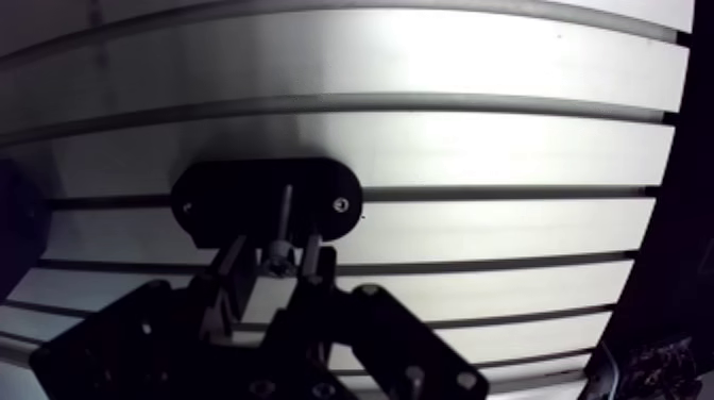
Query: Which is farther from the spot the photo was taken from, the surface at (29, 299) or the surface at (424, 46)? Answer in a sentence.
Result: The surface at (29, 299) is deeper.
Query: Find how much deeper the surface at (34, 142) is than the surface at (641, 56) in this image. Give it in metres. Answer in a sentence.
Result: My estimate is 0.026 meters.
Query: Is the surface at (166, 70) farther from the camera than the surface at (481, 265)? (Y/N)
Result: N.
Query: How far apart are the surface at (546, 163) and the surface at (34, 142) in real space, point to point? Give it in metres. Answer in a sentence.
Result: I'd say 0.306 meters.
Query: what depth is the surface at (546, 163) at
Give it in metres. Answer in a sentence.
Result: The camera is 0.203 meters from the surface at (546, 163).
